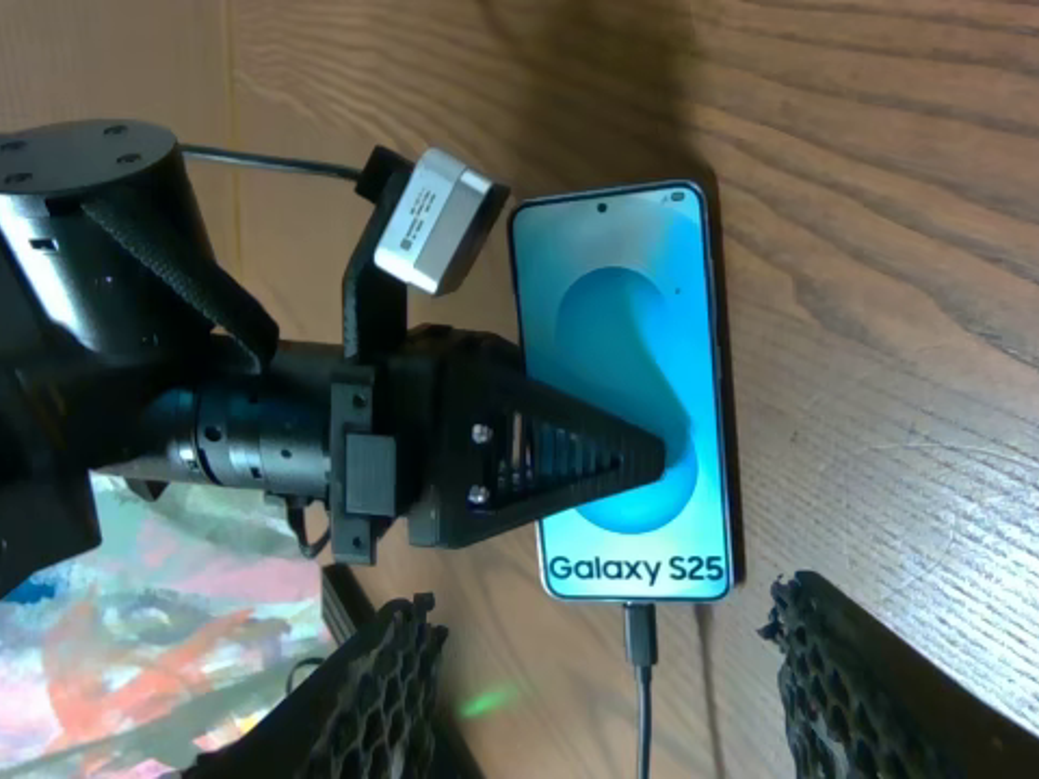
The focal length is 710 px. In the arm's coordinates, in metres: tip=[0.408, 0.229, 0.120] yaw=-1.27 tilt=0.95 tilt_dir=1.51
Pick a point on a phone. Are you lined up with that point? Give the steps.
Phone: pixel (620, 390)
Where the gripper would land if it went straight down: (1001, 486)
Offset right in the picture ≈ -0.113 m
Offset up in the picture ≈ 0.013 m
Picture right, in the arm's axes = (cos(yaw), sin(yaw)) = (cos(-1.27), sin(-1.27)) = (0.296, -0.955)
Picture up, in the arm's axes = (-sin(yaw), cos(yaw)) = (0.955, 0.296)
Move = offset right * picture right + offset up * picture up = -0.113 * (0.296, -0.955) + 0.013 * (0.955, 0.296) = (-0.021, 0.112) m
Target = tip + move = (0.408, 0.229) + (-0.021, 0.112) = (0.387, 0.341) m
Distance to move = sqrt((-0.021)^2 + 0.112^2) = 0.114 m
Lined up (within 0.02 m)? 0.114 >= 0.02, so no
